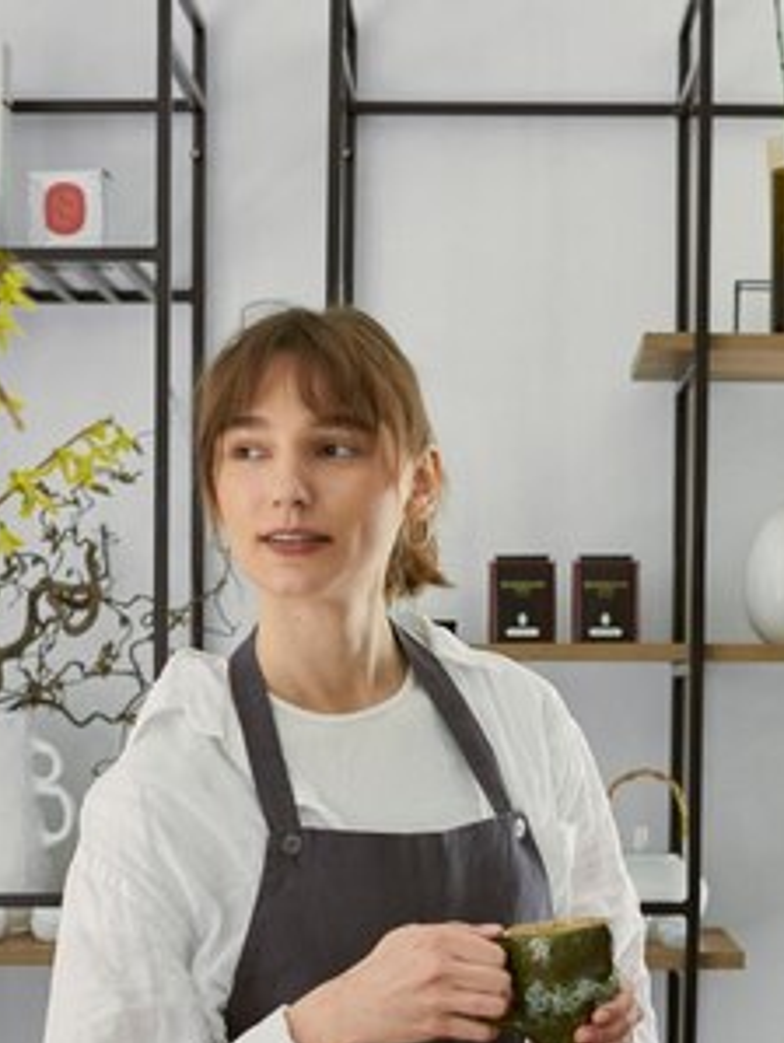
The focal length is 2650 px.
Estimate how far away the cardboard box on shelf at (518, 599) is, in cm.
376.8
